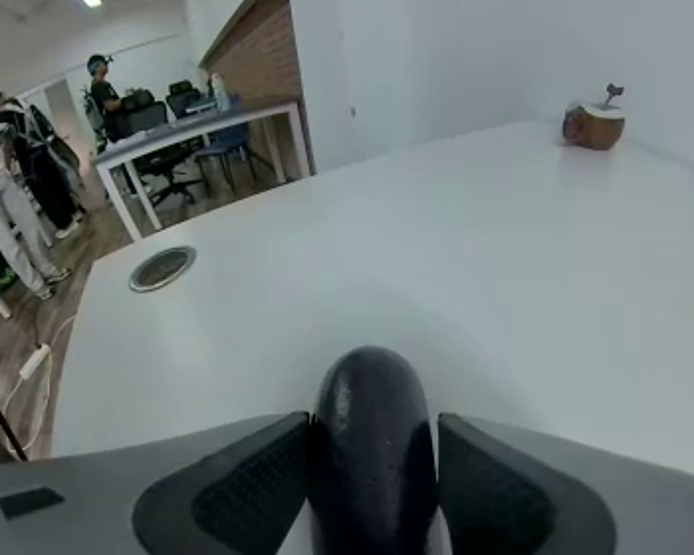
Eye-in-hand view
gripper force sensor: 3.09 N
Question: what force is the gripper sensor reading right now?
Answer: the gripper force sensor reads 3.09 N.

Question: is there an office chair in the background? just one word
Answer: yes

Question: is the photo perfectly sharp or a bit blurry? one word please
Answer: blurry

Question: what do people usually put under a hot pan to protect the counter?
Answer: a trivet or pot holder

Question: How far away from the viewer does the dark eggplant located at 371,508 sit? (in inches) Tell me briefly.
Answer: Approximately 3.3 inches.

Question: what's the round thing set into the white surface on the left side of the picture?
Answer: it looks like a round cable hole with a metallic rim.

